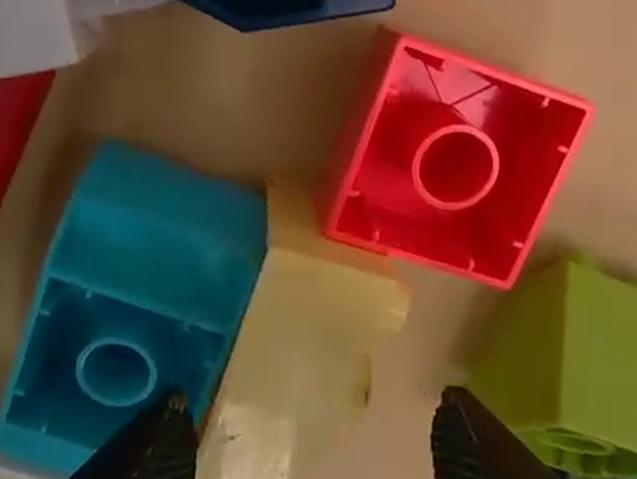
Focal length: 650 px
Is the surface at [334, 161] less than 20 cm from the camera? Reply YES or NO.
YES
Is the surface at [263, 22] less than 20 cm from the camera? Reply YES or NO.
YES
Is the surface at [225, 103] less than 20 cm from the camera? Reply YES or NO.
YES
